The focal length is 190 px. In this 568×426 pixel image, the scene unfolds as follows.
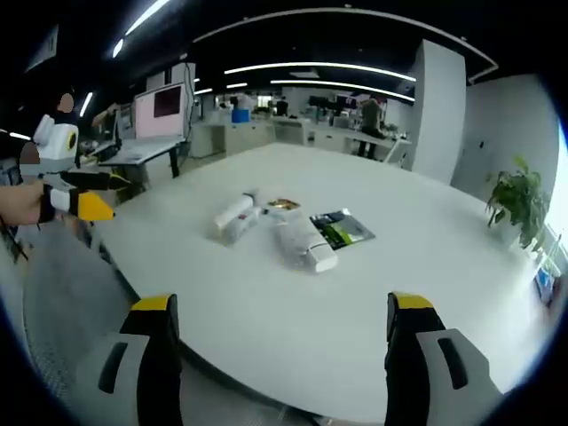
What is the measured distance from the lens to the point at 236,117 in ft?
9.399

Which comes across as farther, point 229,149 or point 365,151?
point 365,151

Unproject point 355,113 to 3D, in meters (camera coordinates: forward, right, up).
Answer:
(4.165, 1.945, 2.641)

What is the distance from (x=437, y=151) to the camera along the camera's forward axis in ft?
6.192

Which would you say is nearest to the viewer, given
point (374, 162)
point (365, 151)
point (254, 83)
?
point (374, 162)

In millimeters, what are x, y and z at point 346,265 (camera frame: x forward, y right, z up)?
(304, 113, -90)

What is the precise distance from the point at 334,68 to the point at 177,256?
572.6 centimetres

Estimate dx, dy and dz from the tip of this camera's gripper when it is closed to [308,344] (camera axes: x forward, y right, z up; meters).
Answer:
(0.057, 0.021, -0.102)

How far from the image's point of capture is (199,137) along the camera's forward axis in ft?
11.126

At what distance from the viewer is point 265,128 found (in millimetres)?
2546

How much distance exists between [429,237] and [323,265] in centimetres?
33.0

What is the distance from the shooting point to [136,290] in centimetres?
21.8

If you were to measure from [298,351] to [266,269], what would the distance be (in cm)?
14.4

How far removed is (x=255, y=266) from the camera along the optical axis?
0.297m

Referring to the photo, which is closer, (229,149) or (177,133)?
(177,133)

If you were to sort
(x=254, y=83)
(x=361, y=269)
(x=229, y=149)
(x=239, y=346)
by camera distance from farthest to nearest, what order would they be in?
(x=254, y=83) → (x=229, y=149) → (x=361, y=269) → (x=239, y=346)

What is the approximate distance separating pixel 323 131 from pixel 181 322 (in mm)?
2532

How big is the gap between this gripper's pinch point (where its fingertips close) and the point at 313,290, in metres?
0.148

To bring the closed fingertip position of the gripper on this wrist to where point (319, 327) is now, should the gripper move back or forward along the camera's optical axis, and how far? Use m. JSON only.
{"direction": "forward", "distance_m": 0.079}

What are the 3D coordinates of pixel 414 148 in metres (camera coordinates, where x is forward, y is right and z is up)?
(2.155, 1.960, 0.961)

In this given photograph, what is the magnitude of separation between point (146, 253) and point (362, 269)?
0.404 m

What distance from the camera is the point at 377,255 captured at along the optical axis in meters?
0.325

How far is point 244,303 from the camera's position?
235 millimetres

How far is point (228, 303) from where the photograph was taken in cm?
23.2

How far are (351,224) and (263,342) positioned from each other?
1.030 ft

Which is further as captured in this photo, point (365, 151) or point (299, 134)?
point (365, 151)

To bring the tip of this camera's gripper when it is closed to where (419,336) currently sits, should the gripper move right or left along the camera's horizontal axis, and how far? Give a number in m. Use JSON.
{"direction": "right", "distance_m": 0.048}
